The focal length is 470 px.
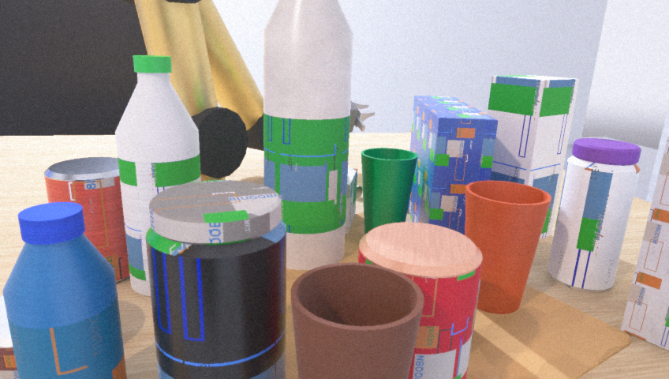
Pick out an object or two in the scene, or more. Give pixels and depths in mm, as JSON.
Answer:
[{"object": "bottle", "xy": [62, 300], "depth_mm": 244}, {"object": "box", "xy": [532, 132], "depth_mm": 527}, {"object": "cup", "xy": [504, 238], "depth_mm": 390}, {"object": "jar", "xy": [218, 281], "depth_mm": 245}]

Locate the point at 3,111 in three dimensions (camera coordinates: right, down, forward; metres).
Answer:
(-1.020, -0.239, 1.457)

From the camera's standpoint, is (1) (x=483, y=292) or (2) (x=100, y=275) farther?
(1) (x=483, y=292)

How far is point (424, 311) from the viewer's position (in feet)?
0.852

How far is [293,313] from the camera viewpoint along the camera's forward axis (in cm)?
22.3

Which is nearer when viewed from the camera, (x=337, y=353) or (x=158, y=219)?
(x=337, y=353)

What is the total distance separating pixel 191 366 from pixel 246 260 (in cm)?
6.9

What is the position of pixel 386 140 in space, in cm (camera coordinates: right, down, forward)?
(12.8, -12.0, 117.3)

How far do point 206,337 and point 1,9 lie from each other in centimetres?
156.4

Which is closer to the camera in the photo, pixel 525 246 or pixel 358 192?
pixel 525 246

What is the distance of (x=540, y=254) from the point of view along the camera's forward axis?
1.803 feet

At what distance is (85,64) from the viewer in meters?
1.469

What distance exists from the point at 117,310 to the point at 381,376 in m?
0.163

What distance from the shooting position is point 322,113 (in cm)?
44.2

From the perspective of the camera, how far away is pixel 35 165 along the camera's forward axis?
84.4 centimetres

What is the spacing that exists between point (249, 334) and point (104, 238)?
0.236m

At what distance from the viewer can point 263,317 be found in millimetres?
265

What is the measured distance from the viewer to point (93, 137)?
3.571ft
